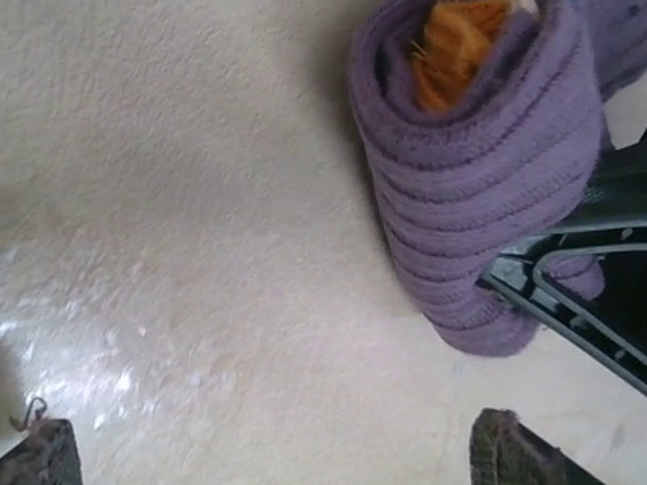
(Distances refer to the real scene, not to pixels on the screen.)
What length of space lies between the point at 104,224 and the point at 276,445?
74 mm

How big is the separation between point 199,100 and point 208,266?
3.1 centimetres

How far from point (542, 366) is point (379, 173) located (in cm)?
15.7

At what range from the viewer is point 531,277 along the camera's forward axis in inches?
6.06

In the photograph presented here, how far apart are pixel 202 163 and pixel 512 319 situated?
0.319ft

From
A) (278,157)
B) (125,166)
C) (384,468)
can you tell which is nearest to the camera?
(125,166)

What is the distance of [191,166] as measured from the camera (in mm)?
109

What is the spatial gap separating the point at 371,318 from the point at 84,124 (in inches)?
3.61

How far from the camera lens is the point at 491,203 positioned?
131 mm

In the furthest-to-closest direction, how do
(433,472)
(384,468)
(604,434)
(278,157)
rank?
1. (604,434)
2. (433,472)
3. (384,468)
4. (278,157)

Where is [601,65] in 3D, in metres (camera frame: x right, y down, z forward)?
(0.090, -0.058, 0.212)

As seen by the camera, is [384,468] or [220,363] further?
[384,468]

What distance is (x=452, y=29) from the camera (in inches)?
4.63

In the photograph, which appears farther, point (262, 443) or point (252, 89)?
point (262, 443)

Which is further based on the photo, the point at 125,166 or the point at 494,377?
the point at 494,377

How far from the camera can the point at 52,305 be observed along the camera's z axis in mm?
97

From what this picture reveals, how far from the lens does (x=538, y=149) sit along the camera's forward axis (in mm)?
124

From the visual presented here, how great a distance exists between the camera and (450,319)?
0.541 feet

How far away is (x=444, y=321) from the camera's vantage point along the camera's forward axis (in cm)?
16.6

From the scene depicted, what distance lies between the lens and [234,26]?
0.107 m

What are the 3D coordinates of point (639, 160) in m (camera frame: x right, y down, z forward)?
(0.084, -0.022, 0.174)

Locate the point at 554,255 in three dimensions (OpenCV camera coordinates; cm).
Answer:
(5.3, 0.3, 15.1)

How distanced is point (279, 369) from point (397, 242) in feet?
0.129
